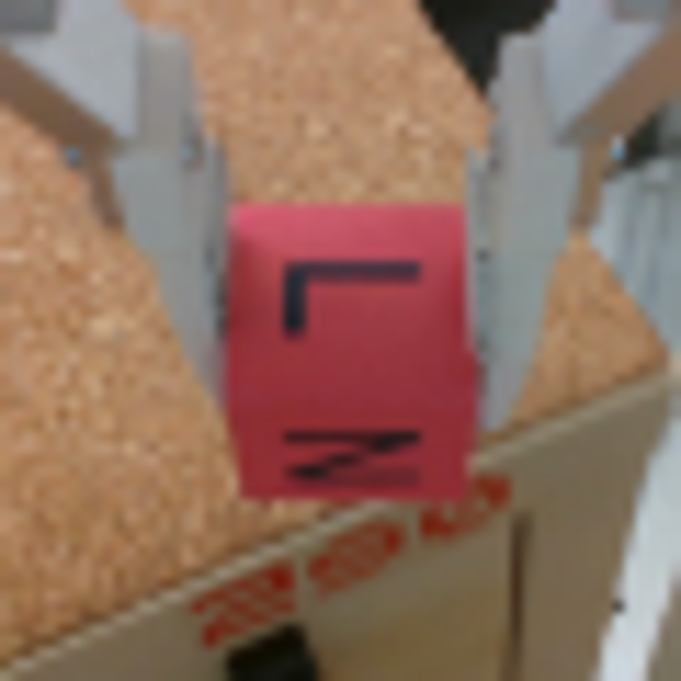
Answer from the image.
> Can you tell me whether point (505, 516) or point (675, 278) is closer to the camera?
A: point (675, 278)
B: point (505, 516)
B
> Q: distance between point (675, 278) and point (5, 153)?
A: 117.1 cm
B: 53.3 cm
B
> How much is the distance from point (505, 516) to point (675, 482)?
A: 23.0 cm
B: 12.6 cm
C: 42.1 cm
C
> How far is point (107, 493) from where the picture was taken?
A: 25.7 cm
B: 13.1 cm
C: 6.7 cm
A
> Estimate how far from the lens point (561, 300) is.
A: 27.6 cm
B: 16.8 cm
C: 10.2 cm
A
